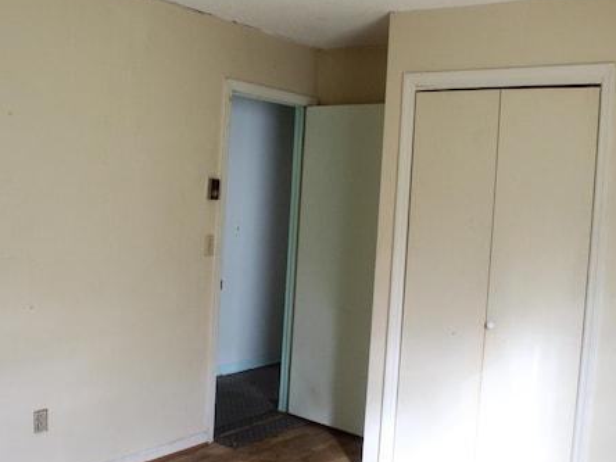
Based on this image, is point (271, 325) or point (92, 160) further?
point (271, 325)

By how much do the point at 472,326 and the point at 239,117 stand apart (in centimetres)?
258

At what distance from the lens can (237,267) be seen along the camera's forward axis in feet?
16.7

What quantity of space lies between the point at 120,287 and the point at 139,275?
0.42 feet

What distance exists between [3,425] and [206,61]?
1.99 meters

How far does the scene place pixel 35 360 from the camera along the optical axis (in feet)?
9.29

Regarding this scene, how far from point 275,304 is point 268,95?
6.85 ft

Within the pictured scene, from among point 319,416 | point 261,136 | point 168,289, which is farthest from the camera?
point 261,136

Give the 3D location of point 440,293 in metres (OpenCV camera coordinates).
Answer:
(0.62, 0.29, 3.14)

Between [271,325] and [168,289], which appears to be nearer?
[168,289]

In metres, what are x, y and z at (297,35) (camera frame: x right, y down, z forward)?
(-0.06, -1.12, 3.82)

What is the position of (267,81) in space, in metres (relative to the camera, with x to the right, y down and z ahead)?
(-0.24, -0.86, 3.84)

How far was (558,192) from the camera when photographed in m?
2.86

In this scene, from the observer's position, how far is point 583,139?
2.81m

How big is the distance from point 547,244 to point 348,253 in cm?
128

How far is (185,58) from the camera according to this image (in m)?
3.37

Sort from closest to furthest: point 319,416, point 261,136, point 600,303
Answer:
point 600,303 → point 319,416 → point 261,136

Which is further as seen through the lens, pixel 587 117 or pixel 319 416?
pixel 319 416

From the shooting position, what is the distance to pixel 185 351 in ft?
11.6

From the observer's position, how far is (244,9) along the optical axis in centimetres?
332

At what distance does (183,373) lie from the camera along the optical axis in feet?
11.6

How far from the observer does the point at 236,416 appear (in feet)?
13.5

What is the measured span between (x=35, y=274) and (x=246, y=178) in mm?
2412
